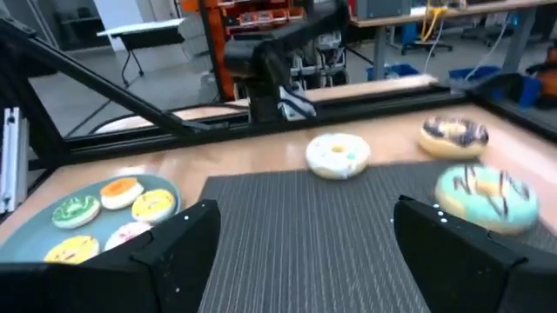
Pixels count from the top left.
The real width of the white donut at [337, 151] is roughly 3.1in.
